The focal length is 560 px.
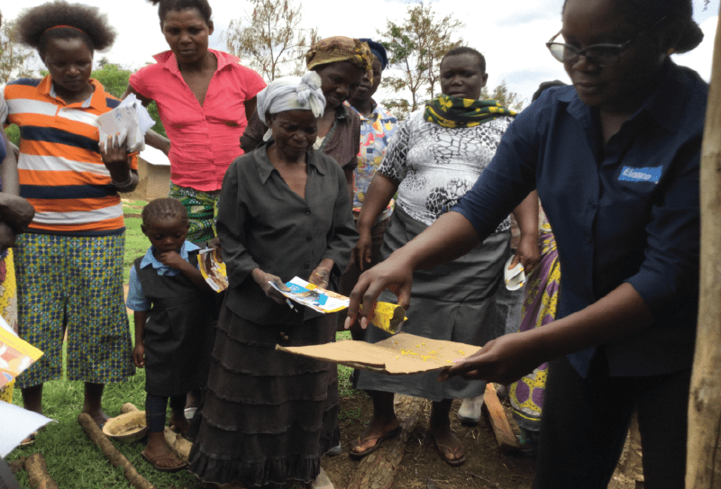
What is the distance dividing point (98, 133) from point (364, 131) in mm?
1826

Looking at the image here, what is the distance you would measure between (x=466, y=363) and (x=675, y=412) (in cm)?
59

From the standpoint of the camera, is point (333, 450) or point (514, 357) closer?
point (514, 357)

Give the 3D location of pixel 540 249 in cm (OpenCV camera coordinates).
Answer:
(110, 3, 339)

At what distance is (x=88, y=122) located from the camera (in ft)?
10.1

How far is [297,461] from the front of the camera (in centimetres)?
269

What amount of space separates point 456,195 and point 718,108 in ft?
6.35

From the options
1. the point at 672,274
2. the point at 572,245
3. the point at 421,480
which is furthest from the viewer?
the point at 421,480

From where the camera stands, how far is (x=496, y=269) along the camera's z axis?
3.19 meters

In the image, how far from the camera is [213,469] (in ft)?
8.41

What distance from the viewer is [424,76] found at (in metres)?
17.5

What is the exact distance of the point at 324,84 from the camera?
10.5 feet

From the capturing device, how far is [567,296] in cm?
179

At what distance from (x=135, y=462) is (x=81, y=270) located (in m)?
1.09

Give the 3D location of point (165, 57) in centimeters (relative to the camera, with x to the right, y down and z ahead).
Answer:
(-118, -114, 337)

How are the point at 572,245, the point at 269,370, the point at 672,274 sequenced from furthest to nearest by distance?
the point at 269,370, the point at 572,245, the point at 672,274

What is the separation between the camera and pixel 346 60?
3145mm

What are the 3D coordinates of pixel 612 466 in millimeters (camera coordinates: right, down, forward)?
(826, 730, 1822)

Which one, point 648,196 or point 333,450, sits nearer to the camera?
point 648,196

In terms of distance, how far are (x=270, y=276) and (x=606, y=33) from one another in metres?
1.60

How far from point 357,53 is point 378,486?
2.37 m

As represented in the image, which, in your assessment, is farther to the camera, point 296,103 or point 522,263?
point 522,263

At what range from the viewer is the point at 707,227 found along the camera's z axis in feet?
3.88
